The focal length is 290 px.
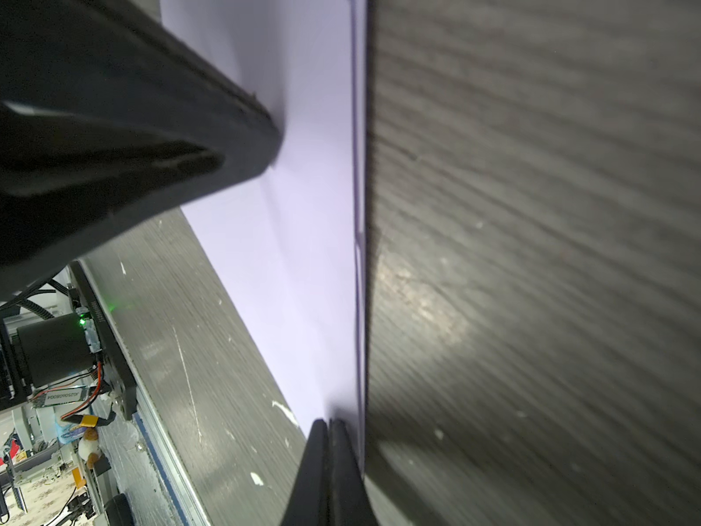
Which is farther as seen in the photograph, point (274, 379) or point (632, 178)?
point (274, 379)

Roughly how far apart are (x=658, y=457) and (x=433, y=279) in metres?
0.04

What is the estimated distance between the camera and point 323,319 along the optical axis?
8.6 centimetres

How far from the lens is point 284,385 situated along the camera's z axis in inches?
4.26

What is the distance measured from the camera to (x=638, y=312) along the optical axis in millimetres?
46

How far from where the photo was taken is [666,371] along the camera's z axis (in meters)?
0.04

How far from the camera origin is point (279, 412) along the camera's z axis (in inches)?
4.61

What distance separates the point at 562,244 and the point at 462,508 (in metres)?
0.06

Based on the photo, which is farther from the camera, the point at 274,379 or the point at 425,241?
the point at 274,379

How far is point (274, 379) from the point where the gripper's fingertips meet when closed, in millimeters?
30

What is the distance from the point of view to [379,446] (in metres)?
0.09

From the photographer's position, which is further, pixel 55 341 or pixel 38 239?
pixel 55 341

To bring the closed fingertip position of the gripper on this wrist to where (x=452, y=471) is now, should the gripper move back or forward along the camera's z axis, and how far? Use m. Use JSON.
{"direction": "back", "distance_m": 0.022}

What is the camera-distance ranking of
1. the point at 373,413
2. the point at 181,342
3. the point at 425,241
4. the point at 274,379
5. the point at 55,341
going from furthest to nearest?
the point at 55,341 > the point at 181,342 > the point at 274,379 > the point at 373,413 > the point at 425,241

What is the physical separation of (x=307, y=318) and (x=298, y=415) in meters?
0.04

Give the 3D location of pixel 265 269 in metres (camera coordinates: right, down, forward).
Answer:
(-0.029, 0.002, 0.099)

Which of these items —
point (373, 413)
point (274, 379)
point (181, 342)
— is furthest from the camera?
point (181, 342)

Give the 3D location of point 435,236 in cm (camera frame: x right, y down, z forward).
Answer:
(1.7, -0.5, 6.2)

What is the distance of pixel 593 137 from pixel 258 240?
85 millimetres

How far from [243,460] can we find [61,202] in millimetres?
140

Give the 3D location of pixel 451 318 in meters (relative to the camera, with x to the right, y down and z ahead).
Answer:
(0.021, 0.011, 0.064)

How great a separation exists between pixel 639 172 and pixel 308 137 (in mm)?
62

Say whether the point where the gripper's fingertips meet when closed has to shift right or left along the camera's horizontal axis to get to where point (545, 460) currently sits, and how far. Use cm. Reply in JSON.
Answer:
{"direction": "right", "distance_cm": 4.4}

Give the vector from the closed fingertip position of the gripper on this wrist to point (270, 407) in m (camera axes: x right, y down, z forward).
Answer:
(-0.027, 0.006, 0.027)

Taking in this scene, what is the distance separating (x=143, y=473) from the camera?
0.35 metres

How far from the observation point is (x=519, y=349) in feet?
0.19

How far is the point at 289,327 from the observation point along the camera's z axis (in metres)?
0.10
